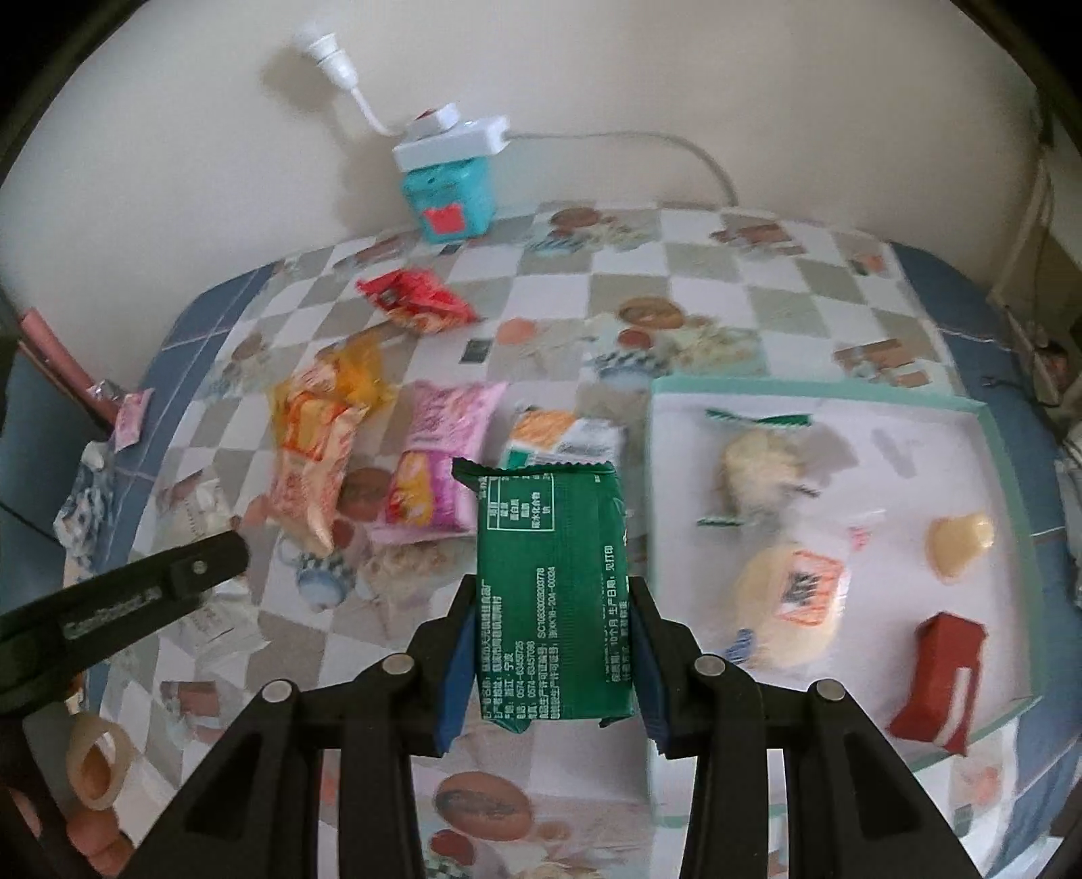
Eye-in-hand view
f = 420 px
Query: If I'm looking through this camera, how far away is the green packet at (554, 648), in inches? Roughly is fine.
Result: 4 inches.
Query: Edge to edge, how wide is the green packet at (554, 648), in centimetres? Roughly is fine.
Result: 4 centimetres.
